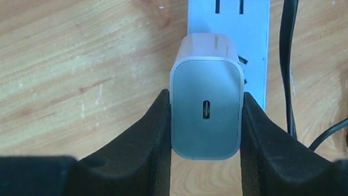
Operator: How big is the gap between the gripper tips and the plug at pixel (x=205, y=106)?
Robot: 0.021 metres
